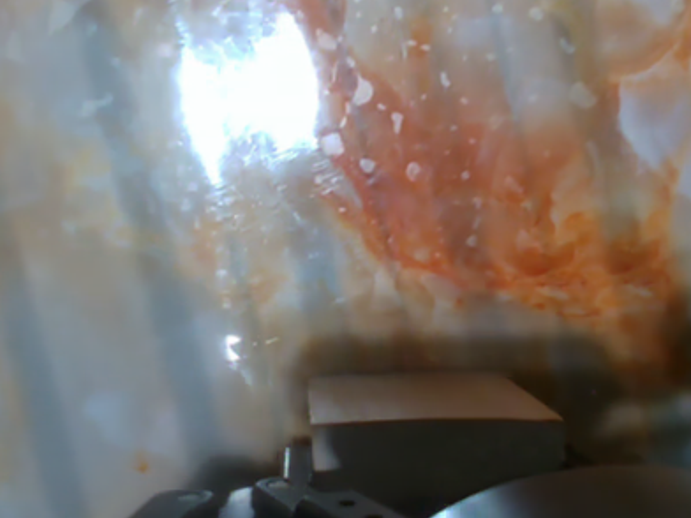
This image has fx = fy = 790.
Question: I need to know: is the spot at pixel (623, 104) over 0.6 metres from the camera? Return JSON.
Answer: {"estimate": false}

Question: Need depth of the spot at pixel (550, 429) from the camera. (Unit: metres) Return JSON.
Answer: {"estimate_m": 0.171}

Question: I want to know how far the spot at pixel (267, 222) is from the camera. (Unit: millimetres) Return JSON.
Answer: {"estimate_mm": 238}

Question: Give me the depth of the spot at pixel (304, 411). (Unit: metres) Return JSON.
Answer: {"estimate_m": 0.241}

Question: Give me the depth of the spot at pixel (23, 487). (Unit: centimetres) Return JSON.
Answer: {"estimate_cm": 23.7}

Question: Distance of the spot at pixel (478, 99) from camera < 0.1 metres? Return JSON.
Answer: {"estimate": false}

